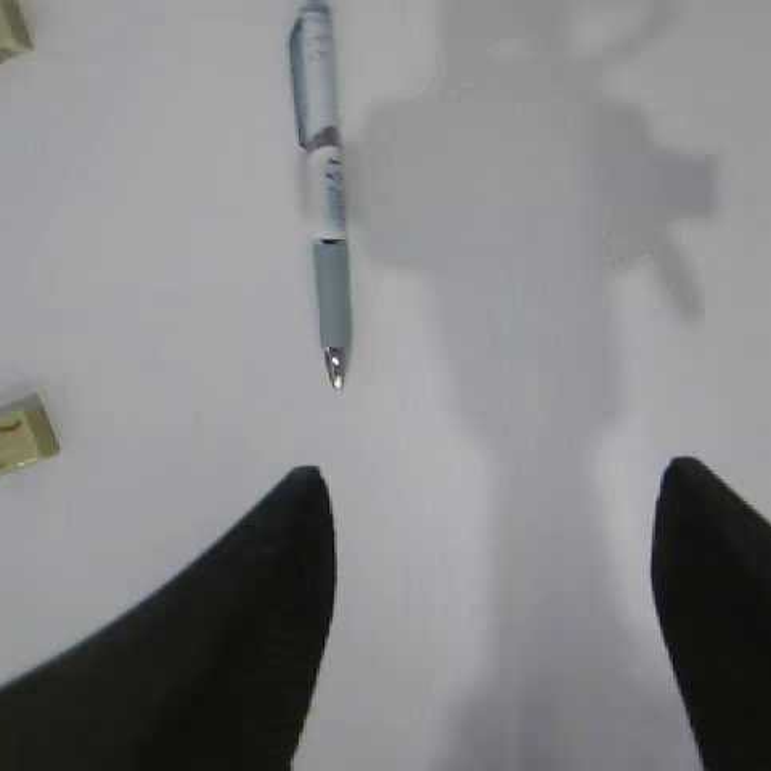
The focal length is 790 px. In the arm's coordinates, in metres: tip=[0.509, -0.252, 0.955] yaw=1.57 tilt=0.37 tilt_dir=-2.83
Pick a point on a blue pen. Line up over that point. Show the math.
Blue pen: pixel (320, 193)
Going straight down, the gripper lands at: (541, 391)
Offset right in the picture ≈ -0.078 m
Offset up in the picture ≈ 0.071 m
Picture right, in the arm's axes = (cos(yaw), sin(yaw)) = (cos(1.57), sin(1.57)) = (0.001, 1.000)
Picture up, in the arm's axes = (-sin(yaw), cos(yaw)) = (-1.000, 0.001)
Move = offset right × picture right + offset up × picture up = -0.078 × (0.001, 1.000) + 0.071 × (-1.000, 0.001) = (-0.071, -0.078) m
Goal = tip + move = (0.509, -0.252) + (-0.071, -0.078) = (0.438, -0.330) m
Length of the move = √((-0.071)² + (-0.078)²) = 0.105 m
Lined up before the move (within 0.02 m)? 0.105 ≥ 0.02, so no
